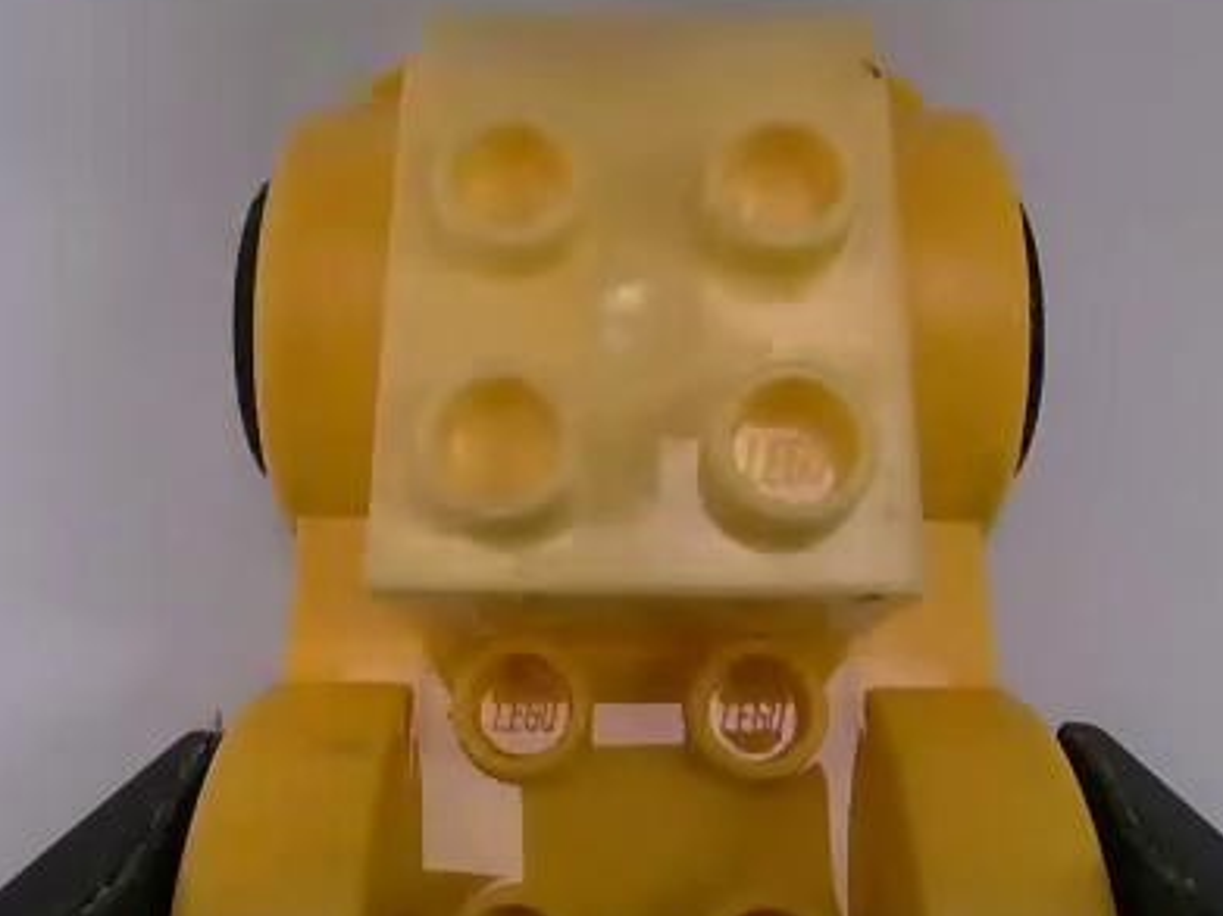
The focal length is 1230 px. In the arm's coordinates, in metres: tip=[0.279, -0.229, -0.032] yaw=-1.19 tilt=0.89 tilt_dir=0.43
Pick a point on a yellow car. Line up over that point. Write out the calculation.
Yellow car: pixel (652, 817)
Spot straight below the gripper: (605, 808)
Gap right in the image ≈ 0.004 m
Gap up in the image ≈ -0.001 m
Image right, in the arm's axes = (cos(yaw), sin(yaw)) = (cos(-1.19), sin(-1.19)) = (0.372, -0.928)
Image up, in the arm's axes = (-sin(yaw), cos(yaw)) = (0.928, 0.372)
Move = gap right × image right + gap up × image up = 0.004 × (0.372, -0.928) + (-0.001) × (0.928, 0.372) = (0.001, -0.004) m
New position = tip + move = (0.279, -0.229) + (0.001, -0.004) = (0.280, -0.233) m
Length of the move = √(0.001² + (-0.004)²) = 0.004 m
Lined up before the move (within 0.02 m)? 0.004 < 0.02, so yes
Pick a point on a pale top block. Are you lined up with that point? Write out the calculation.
Pale top block: pixel (633, 307)
Spot straight below the gripper: (605, 808)
Gap right in the image ≈ 0.004 m
Gap up in the image ≈ 0.026 m
Image right, in the arm's axes = (cos(yaw), sin(yaw)) = (cos(-1.19), sin(-1.19)) = (0.372, -0.928)
Image up, in the arm's axes = (-sin(yaw), cos(yaw)) = (0.928, 0.372)
Move = gap right × image right + gap up × image up = 0.004 × (0.372, -0.928) + 0.026 × (0.928, 0.372) = (0.026, 0.006) m
New position = tip + move = (0.279, -0.229) + (0.026, 0.006) = (0.305, -0.223) m
Length of the move = √(0.026² + 0.006²) = 0.027 m
Lined up (within 0.02 m)? 0.027 ≥ 0.02, so no
